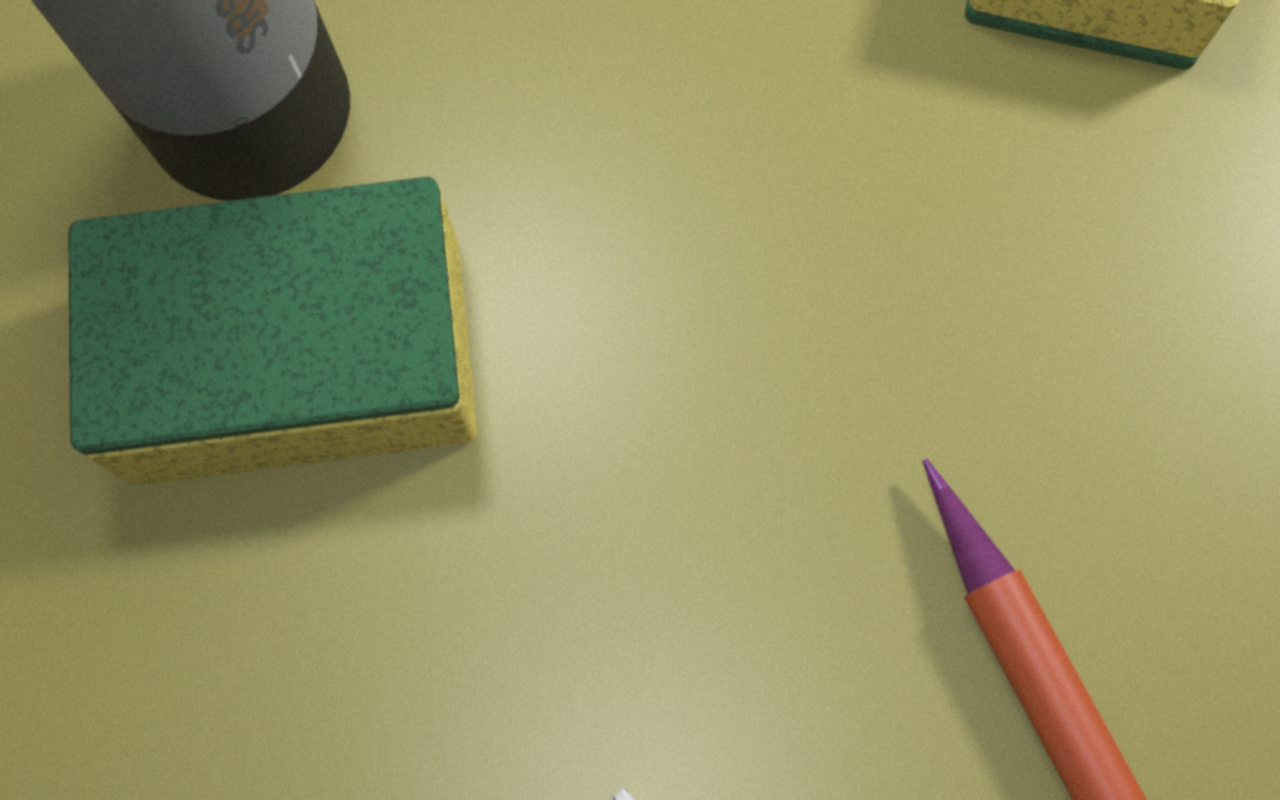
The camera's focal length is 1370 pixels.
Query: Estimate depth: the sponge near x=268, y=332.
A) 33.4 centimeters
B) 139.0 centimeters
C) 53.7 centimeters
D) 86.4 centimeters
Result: A)
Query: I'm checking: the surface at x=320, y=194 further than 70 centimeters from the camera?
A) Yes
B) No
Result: B)
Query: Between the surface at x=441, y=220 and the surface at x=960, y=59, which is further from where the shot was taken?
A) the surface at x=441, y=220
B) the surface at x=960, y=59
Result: B)
